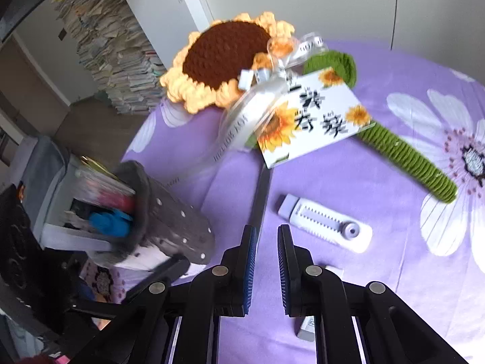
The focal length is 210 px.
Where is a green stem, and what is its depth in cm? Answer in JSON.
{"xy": [410, 156], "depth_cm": 15.9}
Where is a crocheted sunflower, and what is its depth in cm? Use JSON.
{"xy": [226, 58], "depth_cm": 22.2}
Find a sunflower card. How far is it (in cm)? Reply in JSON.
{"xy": [313, 118], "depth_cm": 18.9}
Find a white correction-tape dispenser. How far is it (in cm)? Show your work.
Pixel: (325, 223)
Opposite edges: (319, 238), (331, 209)
Apparent span = sqrt((331 - 319)^2 + (238 - 209)^2) = 31 px
Physical span ≈ 2.5 cm
Depth = focal length * physical span / apparent span = 210 * 2.5 / 31 = 16.9 cm
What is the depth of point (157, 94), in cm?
97.8
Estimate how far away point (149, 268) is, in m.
0.11
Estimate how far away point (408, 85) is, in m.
0.22
